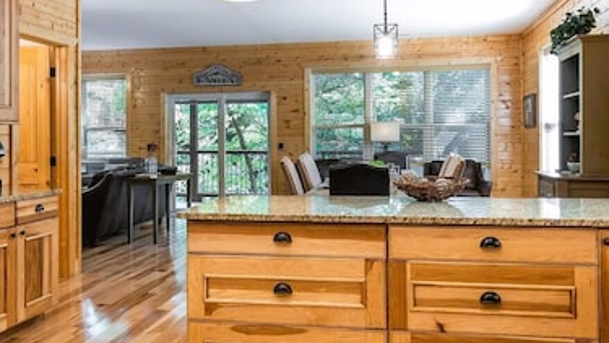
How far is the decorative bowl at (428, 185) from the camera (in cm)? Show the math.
Opposite edges: (393, 182), (460, 190)
Real size ≈ 31.3 cm
Apparent size = √((460 - 393)² + (190 - 182)²) = 67 px
Focal length ≈ 610 px
Distance = focal length × real size / apparent size = 610 × 31.3 / 67 = 285.0 cm
